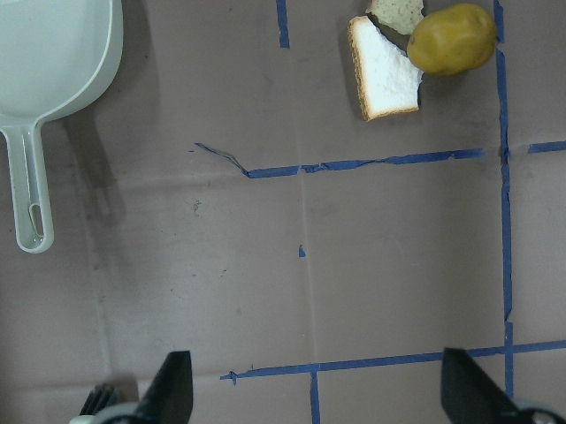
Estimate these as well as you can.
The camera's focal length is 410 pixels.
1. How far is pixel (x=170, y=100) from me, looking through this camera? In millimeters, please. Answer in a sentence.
Pixel (x=170, y=100) lies at roughly 460 mm from the camera.
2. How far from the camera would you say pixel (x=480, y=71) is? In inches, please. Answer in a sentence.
Seen from the camera, pixel (x=480, y=71) lies at a depth of 18.0 in.
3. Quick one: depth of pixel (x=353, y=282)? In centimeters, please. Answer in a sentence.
In this image, the depth of pixel (x=353, y=282) is roughly 48.6 cm.
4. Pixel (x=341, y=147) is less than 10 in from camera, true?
Nope
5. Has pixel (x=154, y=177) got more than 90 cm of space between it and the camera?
Nope
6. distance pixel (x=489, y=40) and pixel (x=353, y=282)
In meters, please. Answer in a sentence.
Taking depth into account, pixel (x=489, y=40) and pixel (x=353, y=282) are 0.291 m apart.
